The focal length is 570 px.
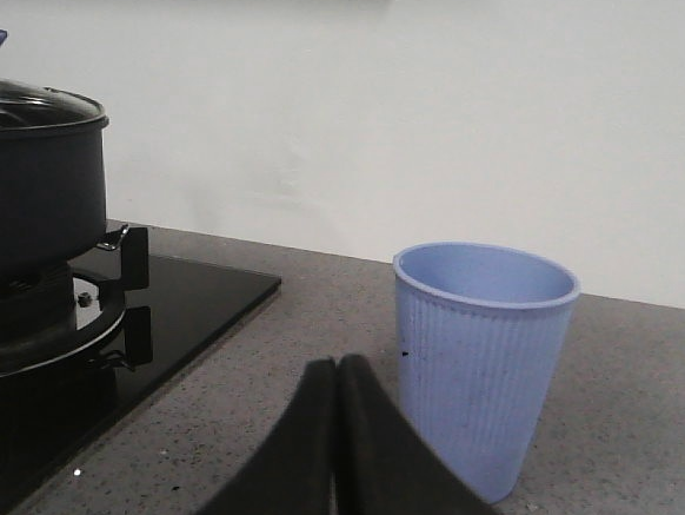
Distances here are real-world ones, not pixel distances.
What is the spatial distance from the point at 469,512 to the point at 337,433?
3.2cm

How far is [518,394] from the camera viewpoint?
25.2cm

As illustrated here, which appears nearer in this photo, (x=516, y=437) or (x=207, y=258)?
(x=516, y=437)

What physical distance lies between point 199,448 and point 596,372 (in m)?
0.27

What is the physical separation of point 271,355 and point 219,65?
13.12 inches

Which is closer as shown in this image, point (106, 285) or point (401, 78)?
point (106, 285)

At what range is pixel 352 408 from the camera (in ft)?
0.29

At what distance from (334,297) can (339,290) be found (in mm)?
18

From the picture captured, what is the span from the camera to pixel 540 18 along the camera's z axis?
0.51 m

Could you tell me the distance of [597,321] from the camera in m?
0.48

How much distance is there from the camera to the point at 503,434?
0.26m

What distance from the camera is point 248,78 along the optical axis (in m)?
0.59

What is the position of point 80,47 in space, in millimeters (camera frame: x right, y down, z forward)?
(-284, -227, 625)

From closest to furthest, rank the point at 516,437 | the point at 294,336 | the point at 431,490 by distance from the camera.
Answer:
1. the point at 431,490
2. the point at 516,437
3. the point at 294,336

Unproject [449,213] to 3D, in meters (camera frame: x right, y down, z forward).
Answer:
(0.106, -0.043, 0.571)

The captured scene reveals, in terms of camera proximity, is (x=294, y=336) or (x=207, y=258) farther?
(x=207, y=258)

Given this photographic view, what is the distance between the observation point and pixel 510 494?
28.4 cm

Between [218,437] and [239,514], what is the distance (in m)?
0.27

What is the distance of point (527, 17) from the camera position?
508 millimetres

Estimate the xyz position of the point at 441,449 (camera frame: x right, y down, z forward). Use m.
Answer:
(0.047, 0.090, 0.273)

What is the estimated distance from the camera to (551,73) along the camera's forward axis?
0.51 meters

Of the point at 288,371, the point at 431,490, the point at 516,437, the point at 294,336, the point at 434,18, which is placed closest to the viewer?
the point at 431,490

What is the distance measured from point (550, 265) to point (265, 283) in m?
0.28
